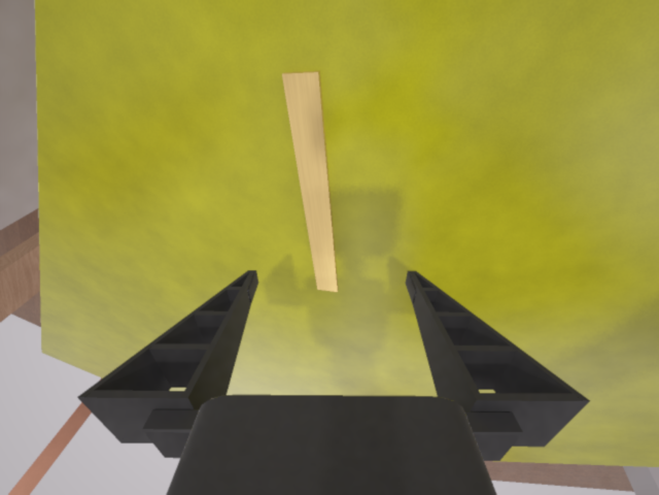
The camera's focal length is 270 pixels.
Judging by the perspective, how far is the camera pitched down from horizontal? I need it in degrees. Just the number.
45
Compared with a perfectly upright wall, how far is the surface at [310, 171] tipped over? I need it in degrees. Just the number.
90
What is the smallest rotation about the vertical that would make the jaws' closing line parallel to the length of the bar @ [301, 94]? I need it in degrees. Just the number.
86
